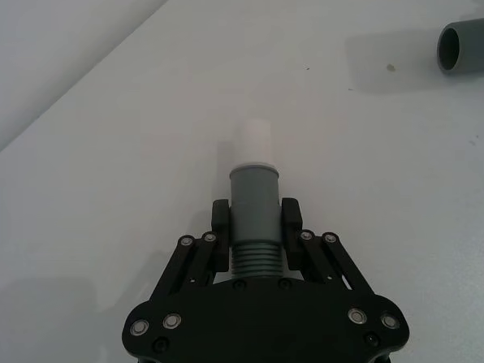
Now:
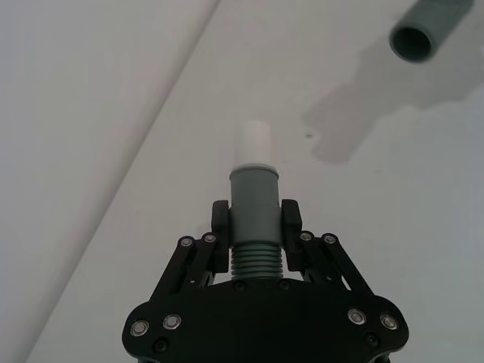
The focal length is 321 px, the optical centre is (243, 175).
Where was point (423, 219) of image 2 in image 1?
out of view
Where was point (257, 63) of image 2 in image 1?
out of view
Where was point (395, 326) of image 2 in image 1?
on the gripper
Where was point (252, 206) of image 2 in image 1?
moved
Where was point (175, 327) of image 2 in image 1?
on the gripper
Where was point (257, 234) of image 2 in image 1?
moved
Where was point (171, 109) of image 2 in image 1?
out of view
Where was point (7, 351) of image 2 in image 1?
out of view
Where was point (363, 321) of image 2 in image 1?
on the gripper
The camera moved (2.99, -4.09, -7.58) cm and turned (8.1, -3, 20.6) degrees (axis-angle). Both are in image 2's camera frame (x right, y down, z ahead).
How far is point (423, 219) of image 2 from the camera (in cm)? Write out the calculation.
Match in image 1: out of view, so can't triangulate
Depth ≈ 20.6 cm
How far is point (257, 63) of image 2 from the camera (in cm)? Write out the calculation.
Match in image 1: out of view, so can't triangulate
Depth ≈ 31.3 cm
